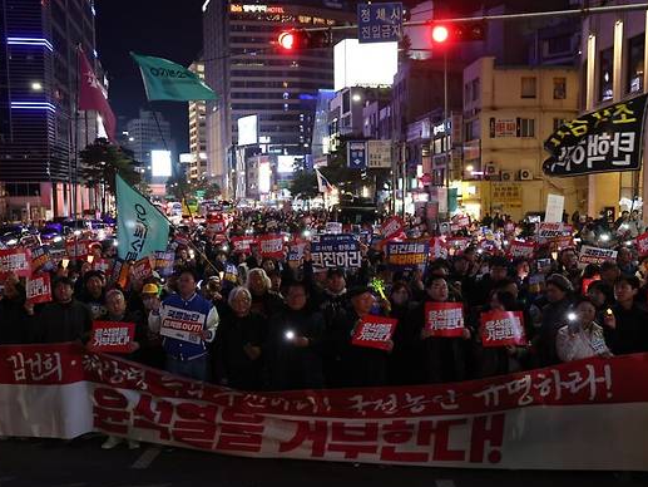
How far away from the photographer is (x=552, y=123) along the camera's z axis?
48578 mm

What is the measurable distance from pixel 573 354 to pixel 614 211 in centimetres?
2865

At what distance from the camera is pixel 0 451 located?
735cm

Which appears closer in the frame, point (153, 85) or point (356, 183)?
point (153, 85)

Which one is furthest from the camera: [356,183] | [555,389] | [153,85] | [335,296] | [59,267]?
[356,183]

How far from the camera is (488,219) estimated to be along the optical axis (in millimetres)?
32291

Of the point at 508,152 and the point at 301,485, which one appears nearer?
the point at 301,485

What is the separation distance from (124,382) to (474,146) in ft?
146

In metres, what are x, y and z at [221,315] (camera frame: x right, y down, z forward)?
(-1.18, 0.83, 8.11)

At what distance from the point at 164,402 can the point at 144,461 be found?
599mm

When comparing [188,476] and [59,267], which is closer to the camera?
[188,476]

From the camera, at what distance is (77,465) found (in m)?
6.91

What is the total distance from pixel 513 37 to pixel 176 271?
52987 millimetres

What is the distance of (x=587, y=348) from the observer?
653cm

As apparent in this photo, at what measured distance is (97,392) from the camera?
7.44 metres

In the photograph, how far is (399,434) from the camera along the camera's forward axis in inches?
262

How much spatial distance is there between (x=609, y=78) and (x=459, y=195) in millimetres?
18469

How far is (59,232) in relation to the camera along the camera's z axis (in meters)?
39.2

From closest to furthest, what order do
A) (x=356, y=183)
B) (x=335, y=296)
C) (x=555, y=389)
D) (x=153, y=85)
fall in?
1. (x=555, y=389)
2. (x=335, y=296)
3. (x=153, y=85)
4. (x=356, y=183)

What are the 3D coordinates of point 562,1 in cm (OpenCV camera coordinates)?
(2319, -2350, 6989)

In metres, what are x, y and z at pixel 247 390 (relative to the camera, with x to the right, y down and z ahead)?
(-0.80, 1.54, 7.39)

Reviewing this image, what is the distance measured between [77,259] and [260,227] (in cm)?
1273

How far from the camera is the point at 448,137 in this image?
52.3 metres
